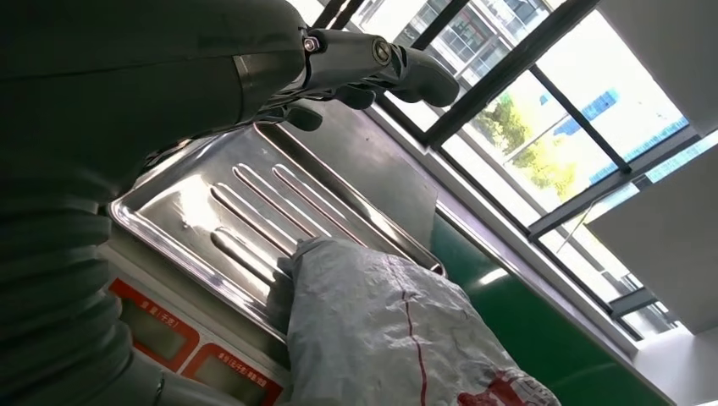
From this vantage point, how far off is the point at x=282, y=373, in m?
~0.255 metres.
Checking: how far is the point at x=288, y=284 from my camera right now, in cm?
~30.3 centimetres.
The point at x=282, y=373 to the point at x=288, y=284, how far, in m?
~0.071 metres.
